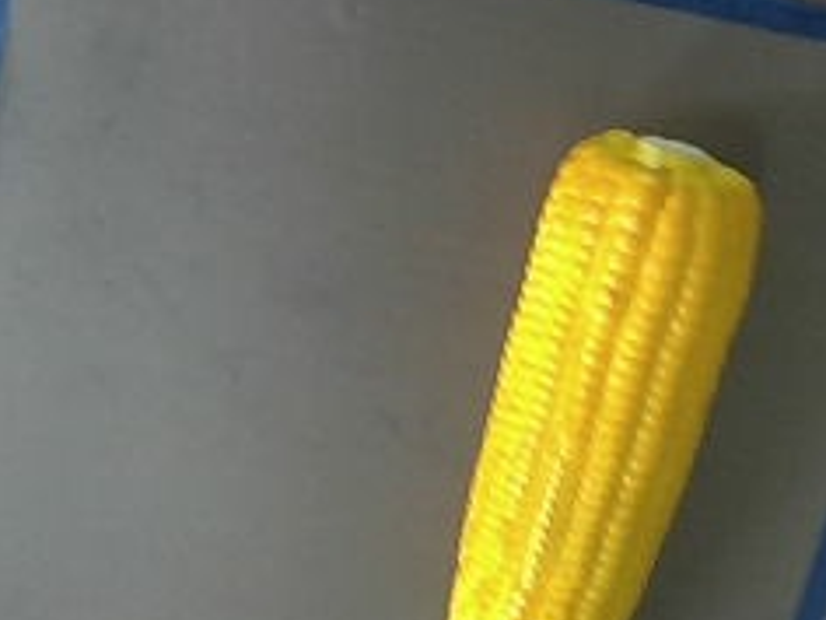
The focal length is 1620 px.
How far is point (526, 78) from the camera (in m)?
0.40
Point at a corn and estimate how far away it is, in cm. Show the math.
Position in the image: (645, 243)
Edges: (486, 446), (678, 500)
Apparent size = √((678 - 486)² + (500 - 446)²) = 199 px
Real size ≈ 4.9 cm
Depth = focal length · real size / apparent size = 1620 · 4.9 / 199 = 39.9 cm
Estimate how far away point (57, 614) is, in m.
0.45
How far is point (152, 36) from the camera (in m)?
0.39
